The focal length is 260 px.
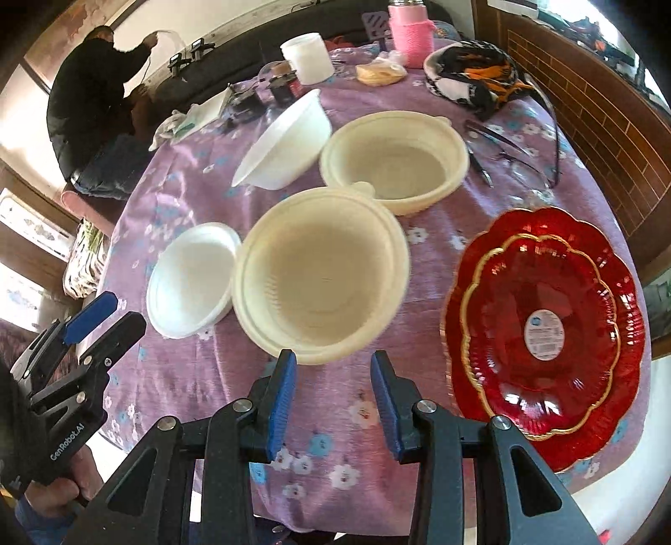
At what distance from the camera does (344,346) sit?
0.550 feet

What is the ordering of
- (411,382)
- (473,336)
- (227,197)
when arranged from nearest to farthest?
1. (411,382)
2. (473,336)
3. (227,197)

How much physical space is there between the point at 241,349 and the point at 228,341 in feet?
0.061

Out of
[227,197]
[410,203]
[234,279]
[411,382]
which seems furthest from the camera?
[227,197]

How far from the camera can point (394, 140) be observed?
258mm

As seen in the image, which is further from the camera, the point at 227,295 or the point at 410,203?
the point at 227,295

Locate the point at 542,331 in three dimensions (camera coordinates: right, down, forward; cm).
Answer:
(17.7, 3.6, 16.1)

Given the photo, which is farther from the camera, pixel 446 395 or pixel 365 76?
pixel 365 76

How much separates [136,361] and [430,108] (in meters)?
0.559

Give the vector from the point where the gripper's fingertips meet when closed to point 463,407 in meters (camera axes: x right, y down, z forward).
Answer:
(0.081, 0.037, 0.003)

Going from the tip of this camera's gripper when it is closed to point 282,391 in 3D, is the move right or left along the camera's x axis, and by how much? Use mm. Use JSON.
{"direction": "left", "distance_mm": 19}

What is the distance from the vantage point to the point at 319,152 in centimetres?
24.2

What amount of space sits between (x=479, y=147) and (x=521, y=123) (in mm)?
106

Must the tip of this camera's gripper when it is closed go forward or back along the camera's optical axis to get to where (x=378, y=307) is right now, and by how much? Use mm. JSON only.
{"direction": "forward", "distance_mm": 44}

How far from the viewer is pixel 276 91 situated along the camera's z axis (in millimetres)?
362

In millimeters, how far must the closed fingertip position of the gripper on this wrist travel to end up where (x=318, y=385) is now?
90

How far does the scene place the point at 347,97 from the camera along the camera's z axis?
339mm

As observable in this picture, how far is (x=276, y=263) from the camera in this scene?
0.791 feet

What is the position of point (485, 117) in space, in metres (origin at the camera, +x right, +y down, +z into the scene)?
(0.209, -0.233, 0.245)

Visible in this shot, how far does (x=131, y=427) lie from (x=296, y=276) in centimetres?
32.2

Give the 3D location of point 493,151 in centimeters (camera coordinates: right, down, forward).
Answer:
(19.8, -16.8, 23.4)

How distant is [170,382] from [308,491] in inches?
7.96

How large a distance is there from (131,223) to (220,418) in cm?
56.5

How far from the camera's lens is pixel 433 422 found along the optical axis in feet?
0.220

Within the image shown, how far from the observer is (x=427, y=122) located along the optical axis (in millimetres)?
223

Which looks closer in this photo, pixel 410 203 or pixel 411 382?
pixel 411 382

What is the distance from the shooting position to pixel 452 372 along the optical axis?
142 millimetres
